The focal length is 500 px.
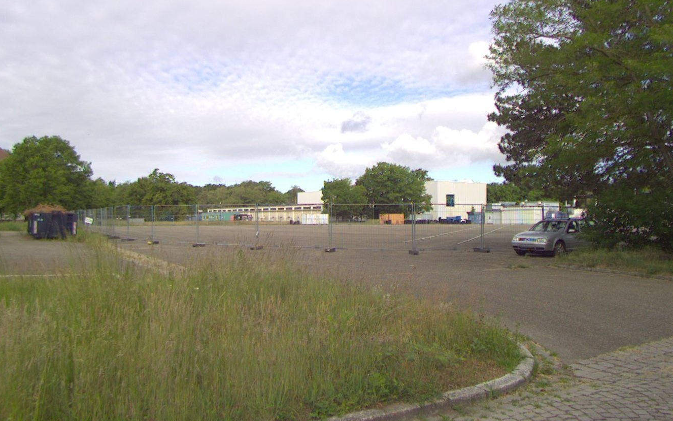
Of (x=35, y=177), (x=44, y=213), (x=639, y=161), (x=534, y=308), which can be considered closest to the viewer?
(x=534, y=308)

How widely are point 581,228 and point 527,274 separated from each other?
7.14 m

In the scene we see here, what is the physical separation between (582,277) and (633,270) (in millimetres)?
2945

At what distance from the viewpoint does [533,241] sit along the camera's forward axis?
19.6 m

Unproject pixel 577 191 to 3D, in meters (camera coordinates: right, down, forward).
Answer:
(10.96, -0.86, 23.94)

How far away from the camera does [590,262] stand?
15499 millimetres

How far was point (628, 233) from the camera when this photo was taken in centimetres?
1746

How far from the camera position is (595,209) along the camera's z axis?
17682 mm

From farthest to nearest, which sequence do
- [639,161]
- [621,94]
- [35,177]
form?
[35,177], [639,161], [621,94]

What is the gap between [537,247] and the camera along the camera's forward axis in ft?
64.7

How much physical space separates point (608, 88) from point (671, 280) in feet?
17.3

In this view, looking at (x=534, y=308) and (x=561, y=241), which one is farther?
(x=561, y=241)

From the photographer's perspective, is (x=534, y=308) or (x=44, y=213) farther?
(x=44, y=213)

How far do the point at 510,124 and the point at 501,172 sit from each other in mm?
2301

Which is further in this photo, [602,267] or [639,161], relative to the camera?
[639,161]

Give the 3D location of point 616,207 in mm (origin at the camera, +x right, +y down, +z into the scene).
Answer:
(8901, -82, 16871)

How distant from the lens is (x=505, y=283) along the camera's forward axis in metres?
11.1

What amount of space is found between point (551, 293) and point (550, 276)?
2.65 m

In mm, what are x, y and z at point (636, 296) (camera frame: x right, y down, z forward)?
(5397, 1501, 9592)

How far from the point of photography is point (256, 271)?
6881 mm

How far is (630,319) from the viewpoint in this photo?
25.5 feet

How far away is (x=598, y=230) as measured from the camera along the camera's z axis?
18.0 m

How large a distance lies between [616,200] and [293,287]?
1305cm
